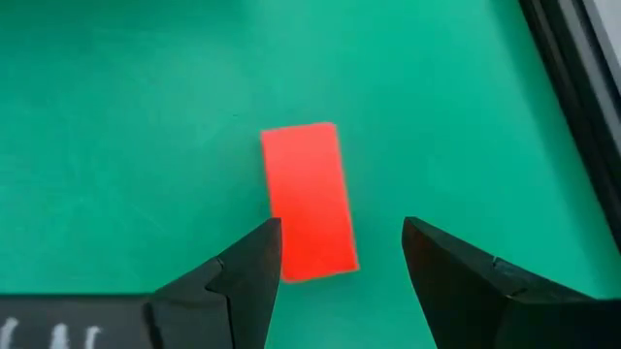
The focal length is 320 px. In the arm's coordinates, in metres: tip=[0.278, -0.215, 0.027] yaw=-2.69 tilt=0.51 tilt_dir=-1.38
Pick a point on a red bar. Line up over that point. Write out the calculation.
Red bar: pixel (309, 201)
Spot straight below the gripper: (338, 229)
Error right in the picture ≈ -0.011 m
Error up in the picture ≈ 0.011 m
Picture right, in the arm's axes = (cos(yaw), sin(yaw)) = (cos(-2.69), sin(-2.69)) = (-0.900, -0.436)
Picture up, in the arm's axes = (-sin(yaw), cos(yaw)) = (0.436, -0.900)
Move = error right × picture right + error up × picture up = -0.011 × (-0.900, -0.436) + 0.011 × (0.436, -0.900) = (0.015, -0.005) m
Goal = tip + move = (0.278, -0.215) + (0.015, -0.005) = (0.293, -0.220) m
Length of the move = √(0.015² + (-0.005)²) = 0.016 m
Lined up to begin with (within 0.02 m)? 0.016 < 0.02, so yes
